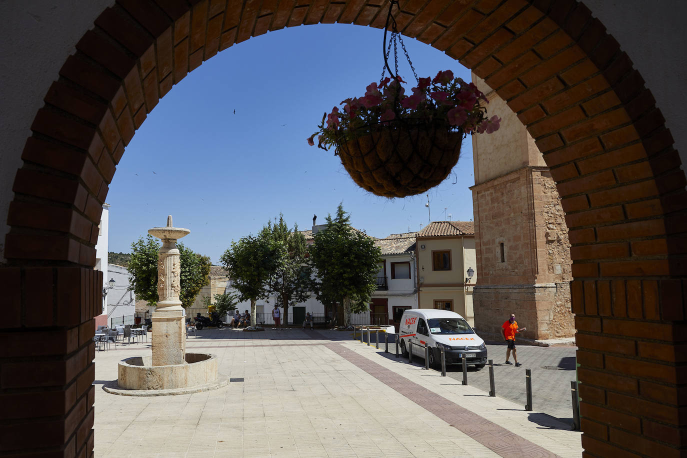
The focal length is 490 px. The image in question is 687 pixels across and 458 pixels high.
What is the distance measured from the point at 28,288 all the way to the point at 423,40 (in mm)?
2590

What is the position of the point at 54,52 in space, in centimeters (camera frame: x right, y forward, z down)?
(-107, 180, -65)

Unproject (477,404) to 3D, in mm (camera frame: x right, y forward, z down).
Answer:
(2531, 9234, 3325)

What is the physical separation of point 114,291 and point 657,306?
4006 centimetres

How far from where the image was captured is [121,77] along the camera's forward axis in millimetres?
1819

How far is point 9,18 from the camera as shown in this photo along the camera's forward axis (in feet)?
5.93

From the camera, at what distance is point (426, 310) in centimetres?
1600

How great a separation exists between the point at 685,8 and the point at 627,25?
15.8 inches

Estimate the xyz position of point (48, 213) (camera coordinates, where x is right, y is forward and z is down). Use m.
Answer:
(-1.03, 1.71, -0.06)

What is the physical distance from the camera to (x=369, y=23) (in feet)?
10.4

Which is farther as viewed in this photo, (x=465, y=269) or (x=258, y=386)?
(x=465, y=269)

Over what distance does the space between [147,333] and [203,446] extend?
1036 inches

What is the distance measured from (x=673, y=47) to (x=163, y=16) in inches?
104

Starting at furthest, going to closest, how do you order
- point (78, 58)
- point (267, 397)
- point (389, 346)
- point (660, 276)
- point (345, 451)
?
point (389, 346), point (267, 397), point (345, 451), point (660, 276), point (78, 58)

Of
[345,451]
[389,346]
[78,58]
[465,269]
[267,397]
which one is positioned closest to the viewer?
[78,58]

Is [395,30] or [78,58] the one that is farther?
[395,30]

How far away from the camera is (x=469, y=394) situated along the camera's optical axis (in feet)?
33.7

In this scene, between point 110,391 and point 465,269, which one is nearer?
point 110,391

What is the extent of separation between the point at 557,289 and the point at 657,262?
1868cm

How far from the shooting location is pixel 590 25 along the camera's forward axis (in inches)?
99.2

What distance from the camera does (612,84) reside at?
100.0 inches

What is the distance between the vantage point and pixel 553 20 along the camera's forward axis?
2.47m

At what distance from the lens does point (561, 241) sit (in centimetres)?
2041
